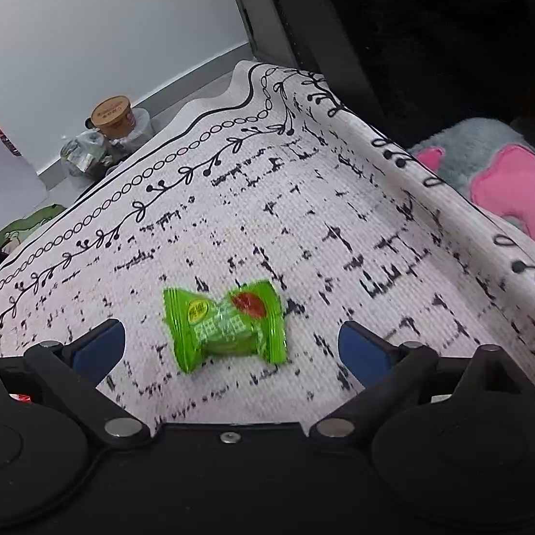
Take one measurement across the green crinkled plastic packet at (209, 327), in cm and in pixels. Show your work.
Actual size ≈ 5.6 cm
Edges: (170, 331), (283, 320)
Size in the image = √((283 − 170)² + (331 − 320)²) = 114 px
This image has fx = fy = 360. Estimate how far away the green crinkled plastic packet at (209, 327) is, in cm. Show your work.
Depth = focal length × actual size ÷ size in the image = 360 × 5.6 ÷ 114 = 17.7 cm
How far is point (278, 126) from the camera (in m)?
0.27
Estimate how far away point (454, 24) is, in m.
0.14
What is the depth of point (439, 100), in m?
0.17
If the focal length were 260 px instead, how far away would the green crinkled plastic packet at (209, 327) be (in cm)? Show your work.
Depth = focal length × actual size ÷ size in the image = 260 × 5.6 ÷ 114 = 12.8 cm
